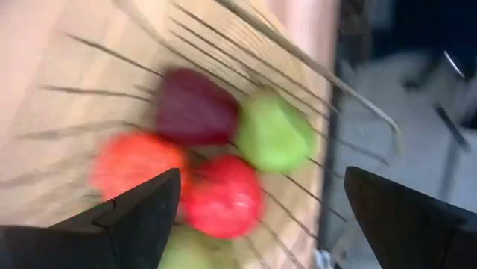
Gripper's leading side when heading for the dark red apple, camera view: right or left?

Left

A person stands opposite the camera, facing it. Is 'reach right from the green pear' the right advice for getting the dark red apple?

Yes

